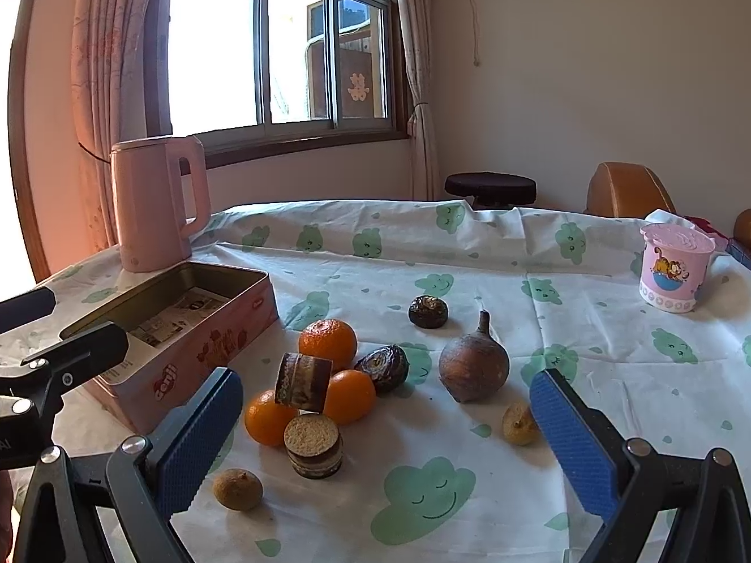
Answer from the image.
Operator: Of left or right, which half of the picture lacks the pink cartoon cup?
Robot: Left.
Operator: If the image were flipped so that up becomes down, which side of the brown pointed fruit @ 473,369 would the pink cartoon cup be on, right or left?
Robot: Right.
